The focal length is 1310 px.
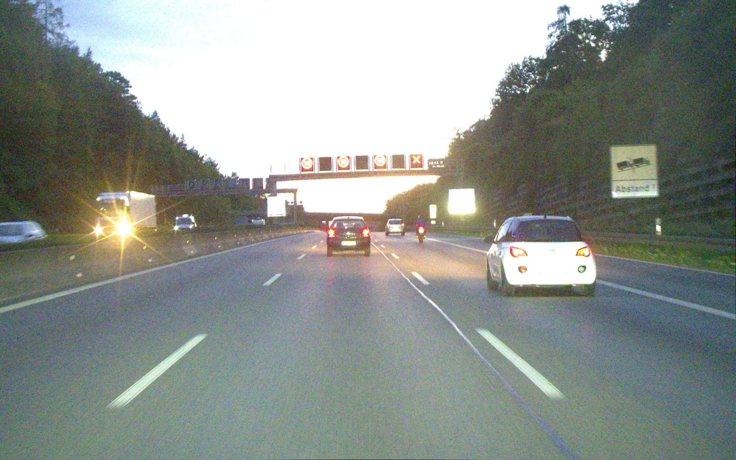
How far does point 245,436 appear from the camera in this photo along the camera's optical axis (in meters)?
8.86

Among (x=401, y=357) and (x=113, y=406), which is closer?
(x=113, y=406)

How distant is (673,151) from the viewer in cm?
6076

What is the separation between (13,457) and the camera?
26.6ft

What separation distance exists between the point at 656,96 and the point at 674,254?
88.9ft

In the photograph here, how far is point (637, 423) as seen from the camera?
9.46 metres

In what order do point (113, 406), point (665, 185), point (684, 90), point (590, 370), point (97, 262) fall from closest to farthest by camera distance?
point (113, 406)
point (590, 370)
point (97, 262)
point (665, 185)
point (684, 90)

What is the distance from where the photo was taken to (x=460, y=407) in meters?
10.2

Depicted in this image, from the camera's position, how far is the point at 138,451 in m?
8.39

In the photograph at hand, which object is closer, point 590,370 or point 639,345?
point 590,370

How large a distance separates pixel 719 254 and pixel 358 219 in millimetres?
13418

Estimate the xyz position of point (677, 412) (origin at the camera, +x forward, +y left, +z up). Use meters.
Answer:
(10.04, -2.39, -1.42)

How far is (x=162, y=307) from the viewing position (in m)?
21.4

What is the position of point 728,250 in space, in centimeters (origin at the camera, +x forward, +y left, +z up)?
(3794, -1048, -72)

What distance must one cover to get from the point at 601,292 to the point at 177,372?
13.9m

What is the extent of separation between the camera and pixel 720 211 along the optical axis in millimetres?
52359

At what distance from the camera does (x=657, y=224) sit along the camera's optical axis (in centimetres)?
5260

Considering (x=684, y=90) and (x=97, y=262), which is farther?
(x=684, y=90)

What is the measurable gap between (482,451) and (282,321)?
10.0m

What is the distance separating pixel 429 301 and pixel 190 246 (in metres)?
26.8

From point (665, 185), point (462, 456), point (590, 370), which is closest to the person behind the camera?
point (462, 456)

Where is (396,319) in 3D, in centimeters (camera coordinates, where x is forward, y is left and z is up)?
(1847, -44, -132)

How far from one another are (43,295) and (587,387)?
15056mm
